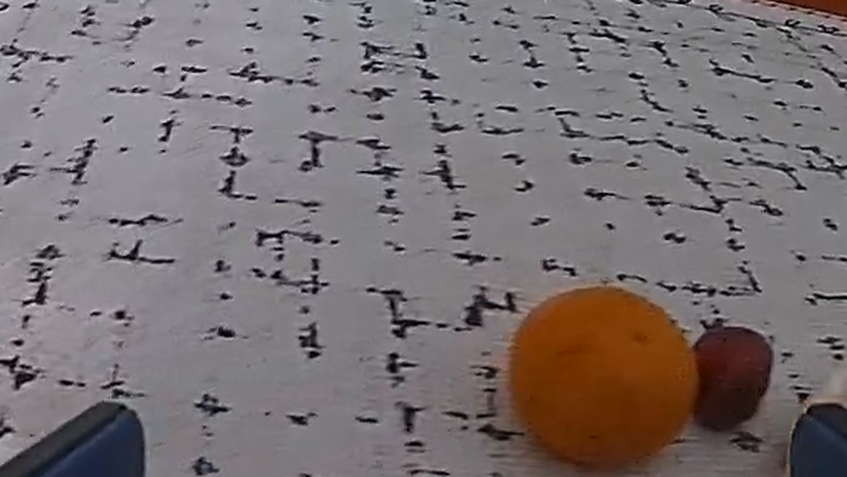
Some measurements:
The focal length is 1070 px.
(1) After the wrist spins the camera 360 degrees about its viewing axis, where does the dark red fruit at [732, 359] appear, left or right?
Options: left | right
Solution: right
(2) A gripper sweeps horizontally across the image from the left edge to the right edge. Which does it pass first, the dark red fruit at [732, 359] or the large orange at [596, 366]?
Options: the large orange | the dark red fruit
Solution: the large orange
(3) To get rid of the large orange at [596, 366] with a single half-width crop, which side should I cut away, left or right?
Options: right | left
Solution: right
